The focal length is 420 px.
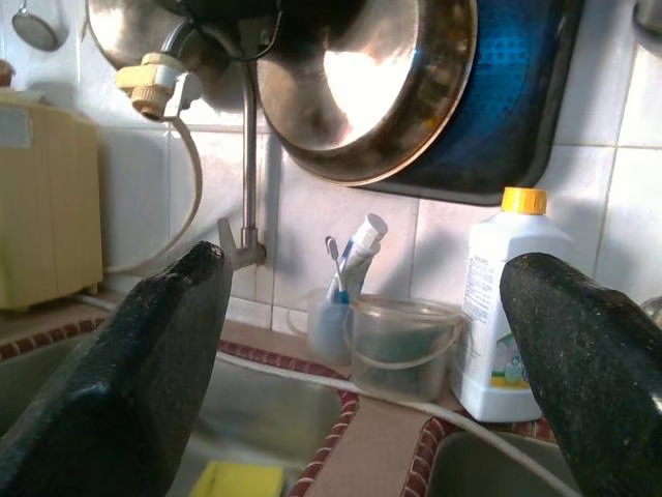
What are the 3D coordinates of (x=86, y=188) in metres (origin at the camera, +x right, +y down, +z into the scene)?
(-0.379, -0.084, 0.636)

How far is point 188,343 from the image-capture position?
0.073 meters

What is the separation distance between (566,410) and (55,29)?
2.880ft

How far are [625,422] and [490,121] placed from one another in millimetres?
395

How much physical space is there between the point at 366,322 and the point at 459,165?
0.190 meters

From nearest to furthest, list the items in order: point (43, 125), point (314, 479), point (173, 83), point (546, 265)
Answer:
point (546, 265)
point (314, 479)
point (173, 83)
point (43, 125)

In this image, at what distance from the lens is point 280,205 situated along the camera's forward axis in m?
0.571

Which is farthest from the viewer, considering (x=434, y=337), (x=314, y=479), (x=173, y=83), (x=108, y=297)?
(x=108, y=297)

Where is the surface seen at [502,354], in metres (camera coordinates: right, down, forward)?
(0.161, 0.105, 0.390)

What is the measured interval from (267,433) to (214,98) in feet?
1.490

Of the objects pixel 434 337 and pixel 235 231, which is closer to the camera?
pixel 434 337

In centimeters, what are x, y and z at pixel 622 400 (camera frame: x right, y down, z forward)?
(4.3, 2.3, 6.1)

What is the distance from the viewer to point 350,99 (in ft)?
1.407

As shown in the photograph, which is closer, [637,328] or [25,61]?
[637,328]

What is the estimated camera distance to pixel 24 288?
55.5 cm

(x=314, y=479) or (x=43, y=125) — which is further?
(x=43, y=125)

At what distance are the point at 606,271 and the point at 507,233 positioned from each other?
147mm

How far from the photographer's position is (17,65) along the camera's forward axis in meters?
0.722

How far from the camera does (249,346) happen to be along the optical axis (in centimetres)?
54.5

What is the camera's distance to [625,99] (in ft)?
1.362

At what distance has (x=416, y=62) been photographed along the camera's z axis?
380 millimetres

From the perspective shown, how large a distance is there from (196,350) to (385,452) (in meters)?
0.327

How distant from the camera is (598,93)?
42.2 cm
